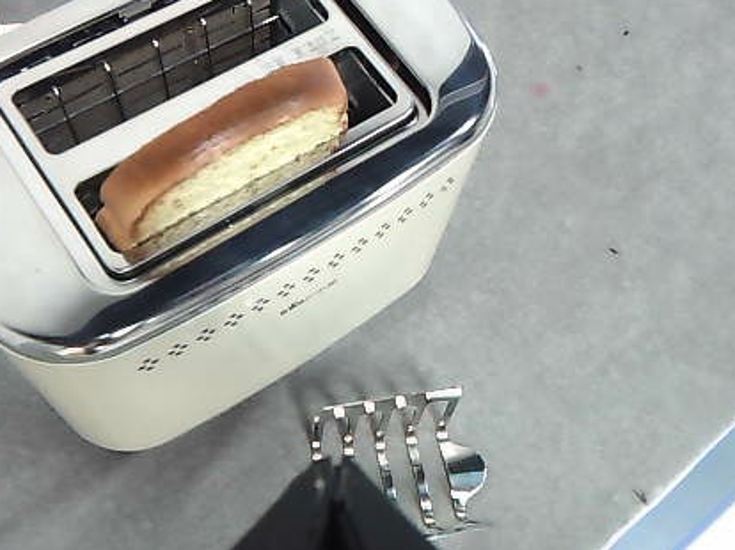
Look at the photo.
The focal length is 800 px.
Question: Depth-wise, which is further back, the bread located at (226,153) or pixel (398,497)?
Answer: Pixel (398,497)

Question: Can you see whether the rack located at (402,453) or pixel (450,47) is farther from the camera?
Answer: The rack located at (402,453)

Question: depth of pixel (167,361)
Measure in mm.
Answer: 335 mm

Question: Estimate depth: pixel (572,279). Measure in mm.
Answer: 537 mm

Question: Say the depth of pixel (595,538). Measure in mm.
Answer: 468 mm

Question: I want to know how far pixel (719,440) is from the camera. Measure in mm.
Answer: 504 mm

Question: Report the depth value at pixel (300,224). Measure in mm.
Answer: 324 mm

